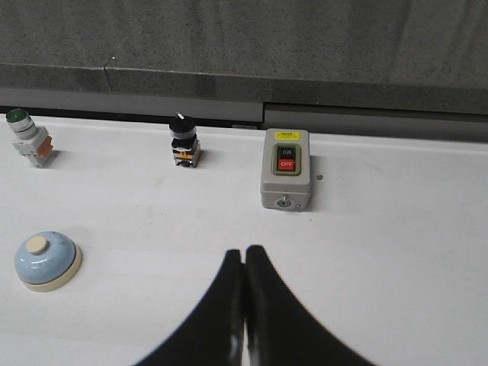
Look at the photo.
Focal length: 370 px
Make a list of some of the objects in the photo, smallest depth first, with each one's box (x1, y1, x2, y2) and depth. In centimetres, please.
gray switch box: [261, 129, 311, 211], 43.2 cm
black push button switch: [278, 146, 296, 160], 46.1 cm
green push button switch: [6, 108, 27, 123], 47.5 cm

